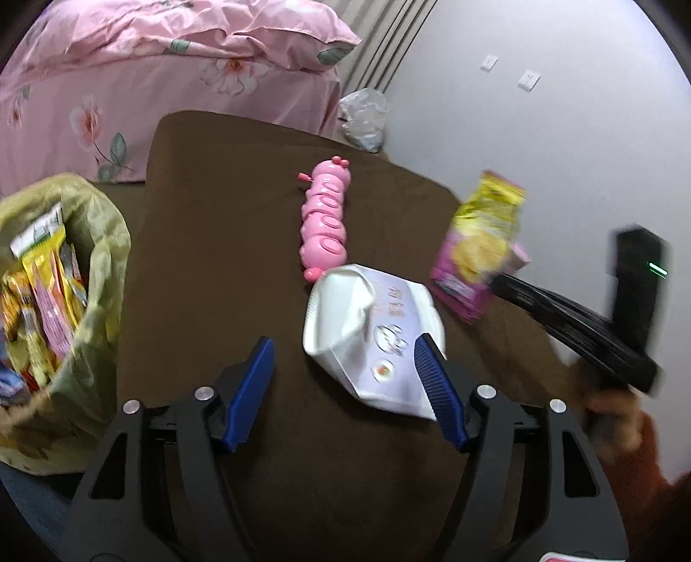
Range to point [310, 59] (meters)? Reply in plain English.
Looking through the camera, point [310, 59] is about 0.298 metres away.
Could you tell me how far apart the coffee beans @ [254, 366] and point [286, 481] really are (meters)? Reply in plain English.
I can't tell, because I don't see any coffee beans.
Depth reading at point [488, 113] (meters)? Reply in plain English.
Looking through the camera, point [488, 113] is about 0.872 metres away.
